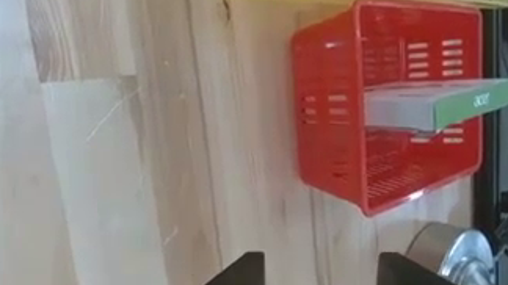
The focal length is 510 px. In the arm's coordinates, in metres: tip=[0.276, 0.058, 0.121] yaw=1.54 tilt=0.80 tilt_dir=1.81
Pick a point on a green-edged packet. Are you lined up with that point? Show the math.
Green-edged packet: pixel (442, 108)
Where the gripper would land if lowered straight down: (56, 186)
Gap right in the picture ≈ 0.162 m
Gap up in the picture ≈ 0.031 m
Picture right, in the arm's axes = (cos(yaw), sin(yaw)) = (cos(1.54), sin(1.54)) = (0.031, 1.000)
Picture up, in the arm's axes = (-sin(yaw), cos(yaw)) = (-1.000, 0.031)
Move = gap right · picture right + gap up · picture up = 0.162 · (0.031, 1.000) + 0.031 · (-1.000, 0.031) = (-0.026, 0.163) m
Target = tip + move = (0.276, 0.058) + (-0.026, 0.163) = (0.250, 0.221) m
Distance to move = √((-0.026)² + 0.163²) = 0.165 m
Lined up (within 0.02 m)? 0.165 ≥ 0.02, so no
